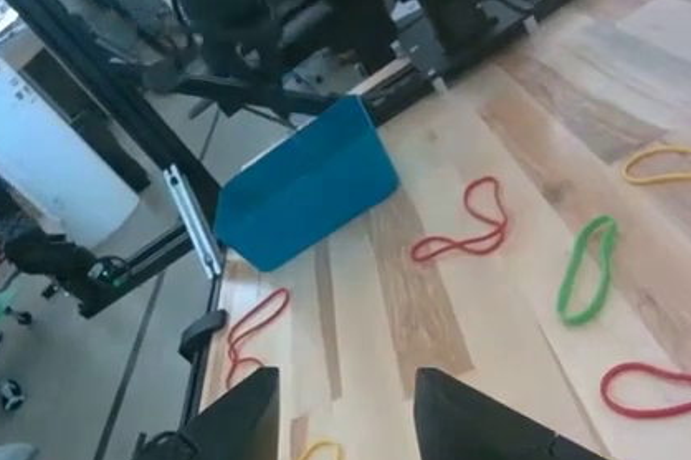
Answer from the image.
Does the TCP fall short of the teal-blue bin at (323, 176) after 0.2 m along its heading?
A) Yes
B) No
A)
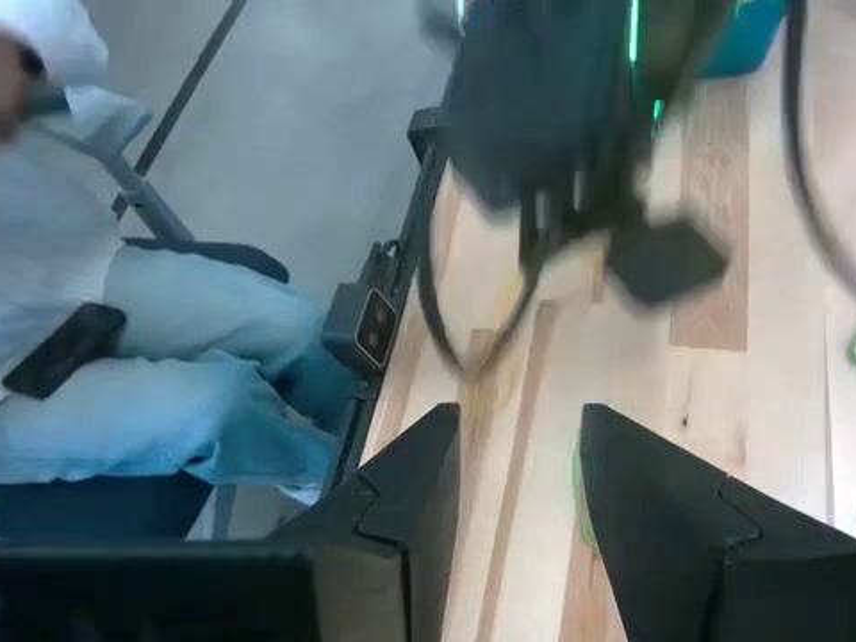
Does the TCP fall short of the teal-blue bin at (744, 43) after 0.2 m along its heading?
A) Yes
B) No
A)
